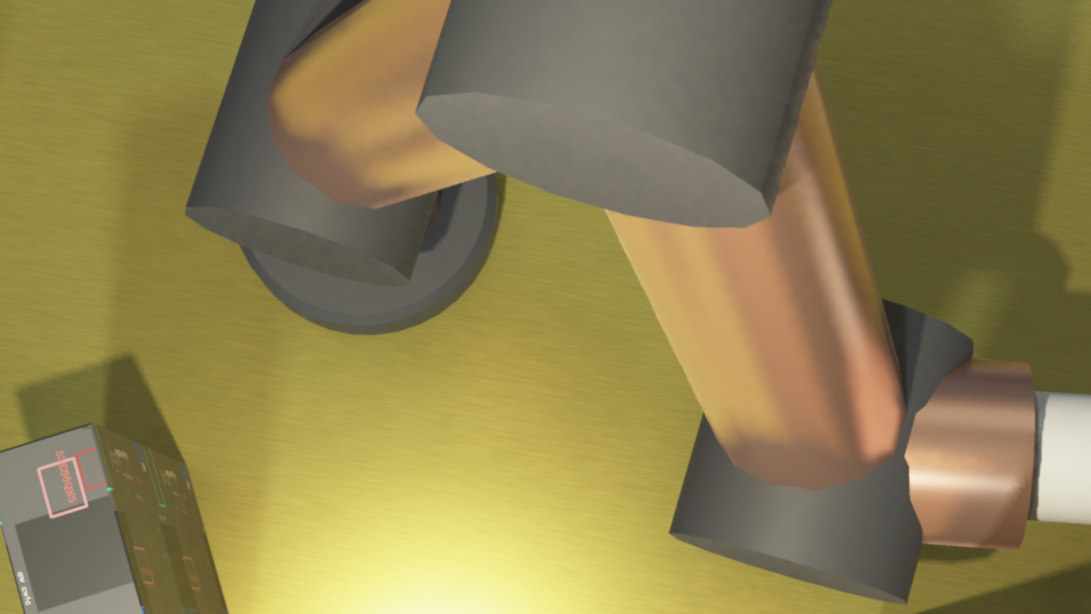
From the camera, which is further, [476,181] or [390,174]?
[476,181]

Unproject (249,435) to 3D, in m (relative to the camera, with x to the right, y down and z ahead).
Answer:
(-0.129, 0.056, 0.835)

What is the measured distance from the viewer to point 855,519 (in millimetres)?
642

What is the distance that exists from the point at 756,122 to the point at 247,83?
0.304 metres

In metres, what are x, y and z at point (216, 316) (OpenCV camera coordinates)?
(-0.145, 0.004, 0.844)

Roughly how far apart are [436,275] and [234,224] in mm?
132

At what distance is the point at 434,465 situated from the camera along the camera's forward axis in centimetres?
83.3

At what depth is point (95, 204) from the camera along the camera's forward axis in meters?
0.853

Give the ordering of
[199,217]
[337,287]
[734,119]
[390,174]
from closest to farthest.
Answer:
[734,119], [390,174], [199,217], [337,287]

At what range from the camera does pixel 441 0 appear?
49.9 centimetres

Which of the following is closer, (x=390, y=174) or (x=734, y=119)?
(x=734, y=119)

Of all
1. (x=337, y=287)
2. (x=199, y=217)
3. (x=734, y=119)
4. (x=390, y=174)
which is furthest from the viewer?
(x=337, y=287)

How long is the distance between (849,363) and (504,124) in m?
0.186

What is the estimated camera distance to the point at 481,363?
84.0cm

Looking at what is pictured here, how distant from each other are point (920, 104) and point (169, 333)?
34.9 centimetres

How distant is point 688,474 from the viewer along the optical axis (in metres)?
0.683

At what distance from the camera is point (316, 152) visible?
0.636m

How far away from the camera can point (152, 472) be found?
2.446ft

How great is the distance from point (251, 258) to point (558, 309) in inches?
5.35

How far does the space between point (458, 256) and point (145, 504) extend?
17.8 centimetres

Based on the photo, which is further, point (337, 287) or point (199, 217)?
point (337, 287)

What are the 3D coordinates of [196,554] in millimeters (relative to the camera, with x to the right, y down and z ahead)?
(-143, 102, 787)

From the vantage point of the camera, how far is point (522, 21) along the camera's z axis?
420 mm
